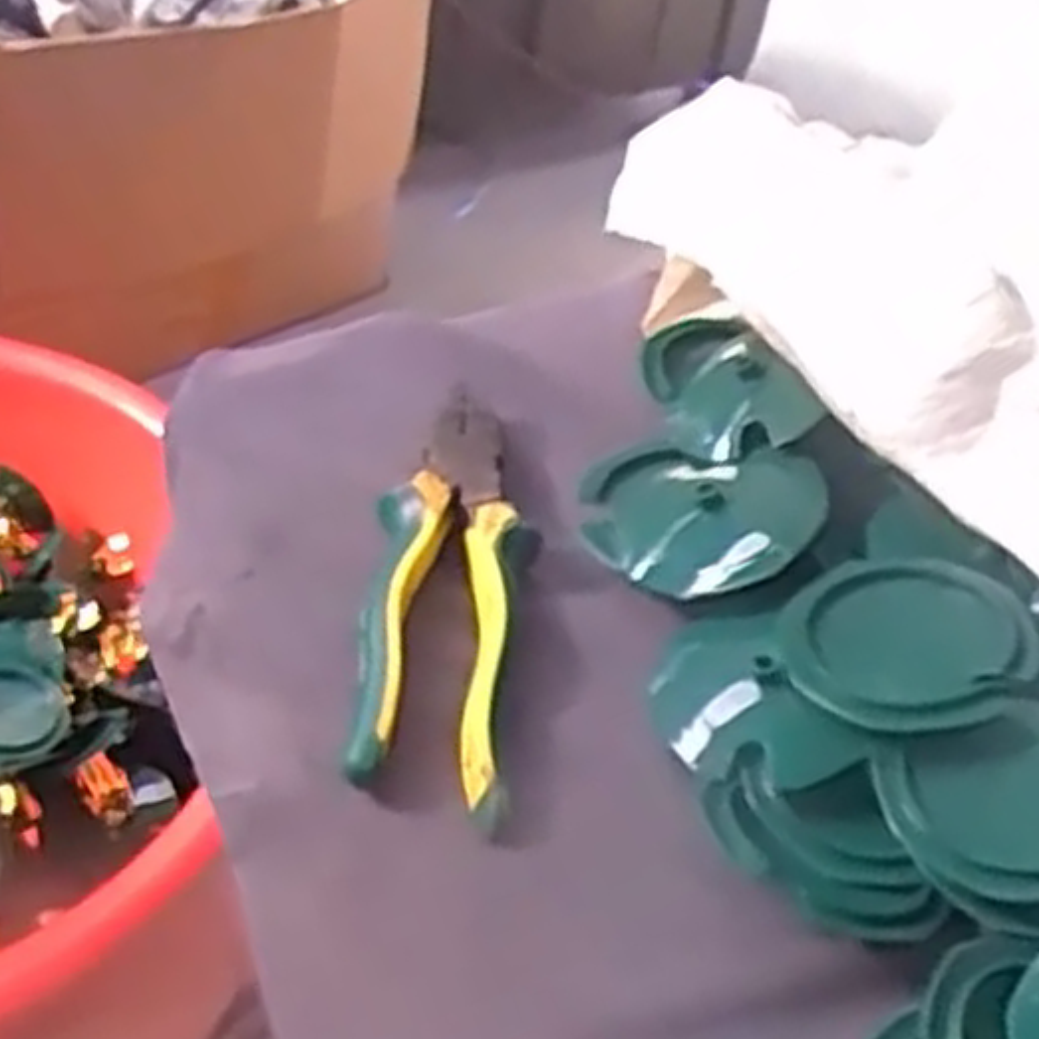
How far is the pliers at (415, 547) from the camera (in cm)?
52.1
